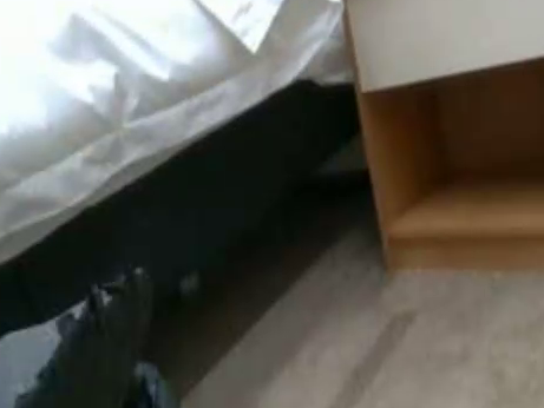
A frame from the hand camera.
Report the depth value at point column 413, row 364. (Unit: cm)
85.0 centimetres from the camera.
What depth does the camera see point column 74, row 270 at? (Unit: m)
It's 0.743 metres away.
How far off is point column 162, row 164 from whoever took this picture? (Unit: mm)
850 millimetres or so.
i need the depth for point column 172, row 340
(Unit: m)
Estimated at 1.230 metres.
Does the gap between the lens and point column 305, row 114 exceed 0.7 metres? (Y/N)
Y
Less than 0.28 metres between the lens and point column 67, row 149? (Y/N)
N
